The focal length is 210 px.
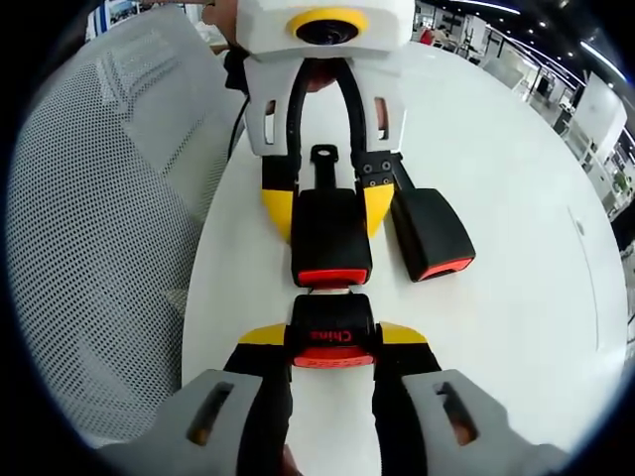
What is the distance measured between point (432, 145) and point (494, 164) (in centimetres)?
11.8

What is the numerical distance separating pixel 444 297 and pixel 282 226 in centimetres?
13.1

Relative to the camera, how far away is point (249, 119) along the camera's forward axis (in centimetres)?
9.9

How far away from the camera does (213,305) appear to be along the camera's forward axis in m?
0.132

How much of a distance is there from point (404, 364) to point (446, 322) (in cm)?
8.6

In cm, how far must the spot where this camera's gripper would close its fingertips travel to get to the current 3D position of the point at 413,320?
5.8

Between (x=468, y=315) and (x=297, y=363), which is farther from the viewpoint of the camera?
(x=468, y=315)

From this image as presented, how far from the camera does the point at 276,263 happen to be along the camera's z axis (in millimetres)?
151

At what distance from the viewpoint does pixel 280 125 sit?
4.00 inches

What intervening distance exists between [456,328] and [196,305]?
0.197m

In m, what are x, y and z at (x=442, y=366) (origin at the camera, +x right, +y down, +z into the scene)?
(0.083, 0.092, 0.111)

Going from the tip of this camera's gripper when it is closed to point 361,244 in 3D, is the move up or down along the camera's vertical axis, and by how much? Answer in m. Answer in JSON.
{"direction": "up", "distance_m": 0.057}

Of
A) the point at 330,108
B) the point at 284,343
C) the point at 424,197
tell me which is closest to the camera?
the point at 284,343

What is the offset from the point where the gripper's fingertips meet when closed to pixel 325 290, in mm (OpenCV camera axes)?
(-3, -28, 5)

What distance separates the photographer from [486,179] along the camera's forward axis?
206mm

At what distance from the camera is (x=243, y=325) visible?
0.416ft

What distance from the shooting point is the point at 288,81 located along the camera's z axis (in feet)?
0.285

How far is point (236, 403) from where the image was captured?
4.5cm

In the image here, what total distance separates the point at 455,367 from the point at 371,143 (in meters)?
0.165

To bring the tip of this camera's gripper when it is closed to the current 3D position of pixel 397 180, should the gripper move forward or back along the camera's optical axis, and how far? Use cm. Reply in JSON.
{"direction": "forward", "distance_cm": 4.9}

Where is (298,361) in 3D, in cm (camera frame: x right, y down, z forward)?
(-1.5, 7.1, 10.4)

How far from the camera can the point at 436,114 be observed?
280 millimetres

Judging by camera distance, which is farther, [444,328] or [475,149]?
[475,149]

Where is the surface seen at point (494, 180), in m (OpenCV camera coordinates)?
(0.230, -0.076, 0.208)

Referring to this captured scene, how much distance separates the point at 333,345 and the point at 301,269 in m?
0.047

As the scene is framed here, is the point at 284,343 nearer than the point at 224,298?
Yes

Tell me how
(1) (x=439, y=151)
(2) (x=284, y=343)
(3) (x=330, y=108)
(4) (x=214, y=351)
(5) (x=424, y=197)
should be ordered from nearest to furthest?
(2) (x=284, y=343), (4) (x=214, y=351), (5) (x=424, y=197), (1) (x=439, y=151), (3) (x=330, y=108)
